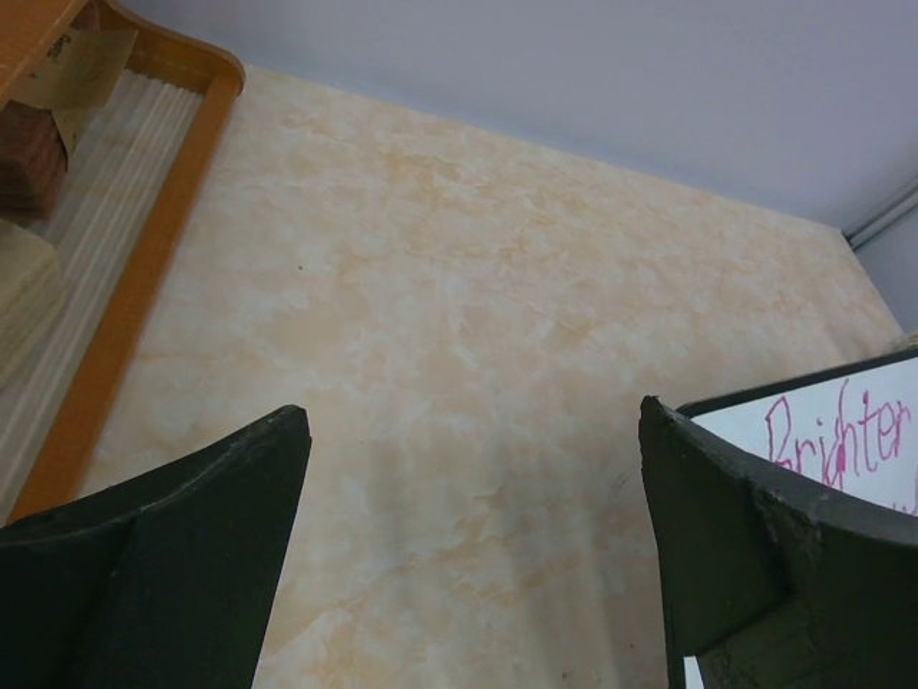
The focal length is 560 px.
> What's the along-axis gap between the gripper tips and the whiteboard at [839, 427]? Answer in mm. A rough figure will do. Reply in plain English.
69 mm in the pointing direction.
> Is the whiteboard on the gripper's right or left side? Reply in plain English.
Right.
